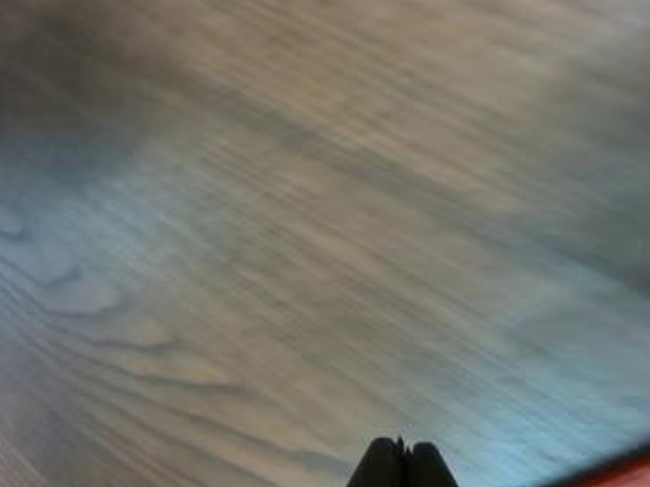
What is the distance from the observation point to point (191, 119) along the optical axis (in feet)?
0.634

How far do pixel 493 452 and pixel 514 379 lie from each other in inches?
0.88

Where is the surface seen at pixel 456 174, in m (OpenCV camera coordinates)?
(0.033, -0.017, 0.139)

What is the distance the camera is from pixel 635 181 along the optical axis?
0.373 ft

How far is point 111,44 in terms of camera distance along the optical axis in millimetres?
213

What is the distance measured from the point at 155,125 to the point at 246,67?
0.152ft

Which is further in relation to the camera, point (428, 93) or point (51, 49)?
point (51, 49)

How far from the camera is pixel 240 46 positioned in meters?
0.176

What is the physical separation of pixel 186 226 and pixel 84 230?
0.196 ft

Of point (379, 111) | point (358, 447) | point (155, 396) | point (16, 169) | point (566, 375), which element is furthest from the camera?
point (16, 169)

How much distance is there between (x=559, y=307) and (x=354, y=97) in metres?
0.076

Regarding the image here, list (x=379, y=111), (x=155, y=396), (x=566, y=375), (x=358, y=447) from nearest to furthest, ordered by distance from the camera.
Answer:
(x=566, y=375) < (x=379, y=111) < (x=358, y=447) < (x=155, y=396)

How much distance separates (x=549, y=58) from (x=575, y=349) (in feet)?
0.220

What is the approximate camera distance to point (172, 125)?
0.200 metres

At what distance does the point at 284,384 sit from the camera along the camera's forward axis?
0.186 metres

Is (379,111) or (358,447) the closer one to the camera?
(379,111)

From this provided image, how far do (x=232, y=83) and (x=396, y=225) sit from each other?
0.231ft

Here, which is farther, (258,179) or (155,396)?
(155,396)

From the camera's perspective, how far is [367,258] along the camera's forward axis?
0.159 meters

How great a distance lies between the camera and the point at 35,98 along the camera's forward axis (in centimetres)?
24.6

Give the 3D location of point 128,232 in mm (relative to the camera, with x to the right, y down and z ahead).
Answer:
(-71, -4, 223)

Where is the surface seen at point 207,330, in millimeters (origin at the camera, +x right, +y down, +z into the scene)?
(-40, 30, 204)

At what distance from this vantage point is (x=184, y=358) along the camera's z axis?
215 millimetres
